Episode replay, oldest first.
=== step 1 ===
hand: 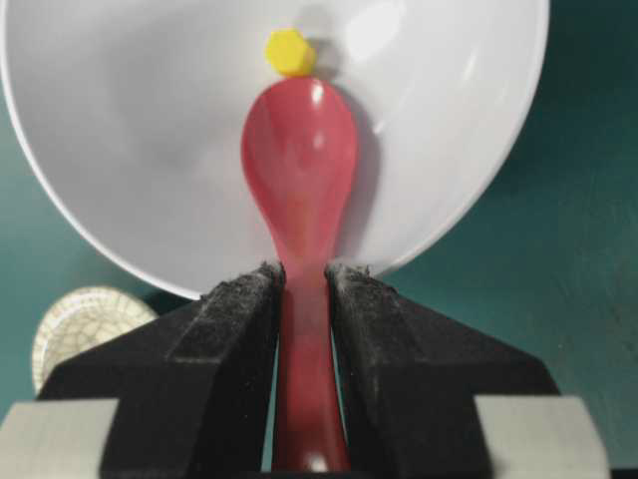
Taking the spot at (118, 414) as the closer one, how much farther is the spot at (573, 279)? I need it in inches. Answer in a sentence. Subtracting the depth of the spot at (118, 414) from that of the spot at (573, 279) gives 5.5 inches.
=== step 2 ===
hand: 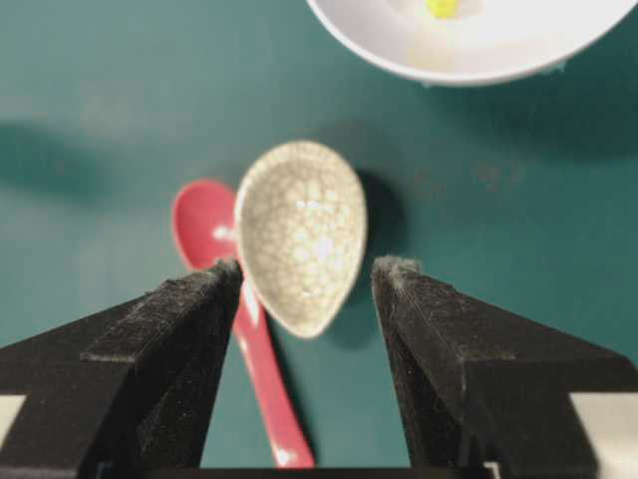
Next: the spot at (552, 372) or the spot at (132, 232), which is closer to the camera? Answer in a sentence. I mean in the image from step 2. Weighing the spot at (552, 372) against the spot at (132, 232) for camera distance, the nearer is the spot at (552, 372).
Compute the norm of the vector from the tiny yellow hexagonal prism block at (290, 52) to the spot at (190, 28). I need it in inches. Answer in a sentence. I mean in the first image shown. The actual distance between the tiny yellow hexagonal prism block at (290, 52) and the spot at (190, 28) is close to 1.5 inches.
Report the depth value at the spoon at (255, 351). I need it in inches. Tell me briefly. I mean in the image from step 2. The camera depth at the spoon at (255, 351) is 12.3 inches.
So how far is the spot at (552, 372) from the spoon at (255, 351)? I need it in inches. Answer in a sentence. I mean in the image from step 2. Going straight from the spot at (552, 372) to the spoon at (255, 351) covers 9.3 inches.
